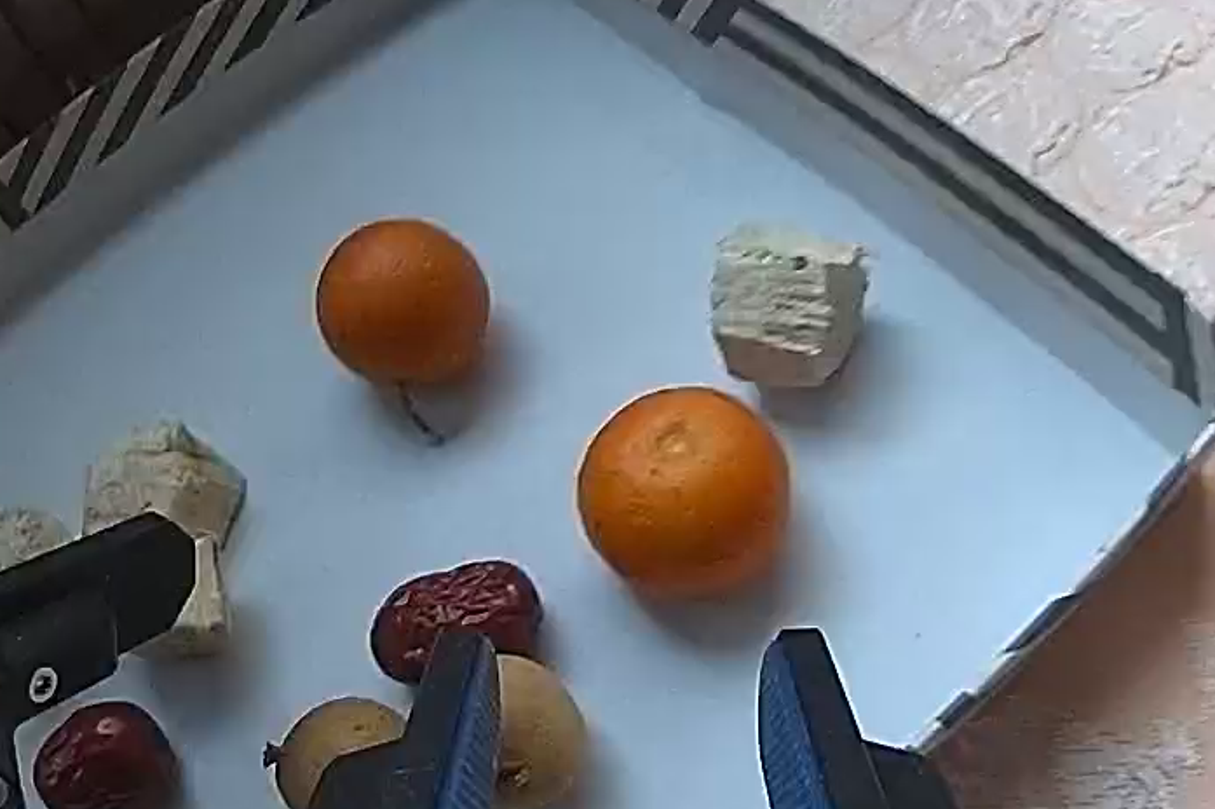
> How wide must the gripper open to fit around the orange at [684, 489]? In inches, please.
1.3
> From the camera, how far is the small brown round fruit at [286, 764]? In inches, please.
6.2
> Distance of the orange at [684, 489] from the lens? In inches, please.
6.3
